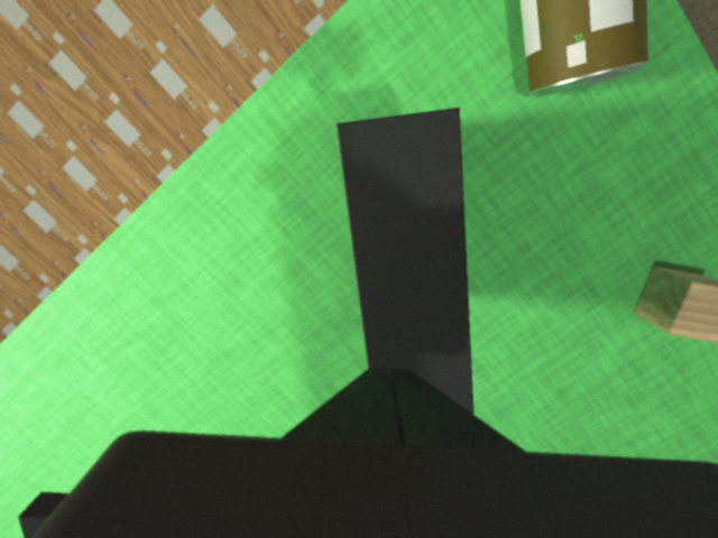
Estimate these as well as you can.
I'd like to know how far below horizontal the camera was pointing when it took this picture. 73°
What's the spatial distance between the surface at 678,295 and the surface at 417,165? 30.6 centimetres
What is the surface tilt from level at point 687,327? 0°
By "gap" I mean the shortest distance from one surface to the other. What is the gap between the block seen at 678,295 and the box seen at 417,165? 20.2 centimetres
